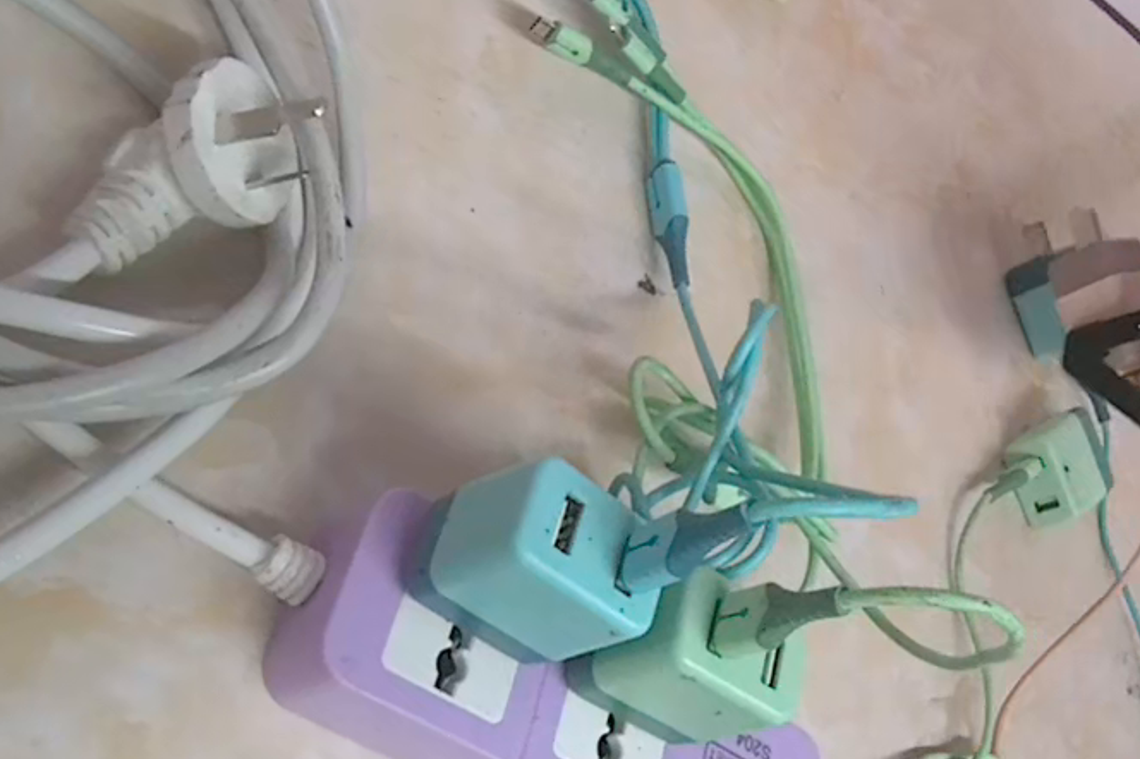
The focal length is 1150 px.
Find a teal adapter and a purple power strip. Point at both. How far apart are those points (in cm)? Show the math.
Teal adapter: at (529, 545), depth ≈ 23.6 cm
Purple power strip: at (368, 665), depth ≈ 25.6 cm
Gap across the image ≈ 4.7 cm
Depth gap = 25.6 - 23.6 = 2.0 cm
Straight-line distance = sqrt(gap across the image^2 + depth gap^2) = sqrt(4.7^2 + 2.0^2) = 5.1 cm
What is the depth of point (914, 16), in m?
0.56
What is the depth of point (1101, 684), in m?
0.55
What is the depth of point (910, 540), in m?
0.46
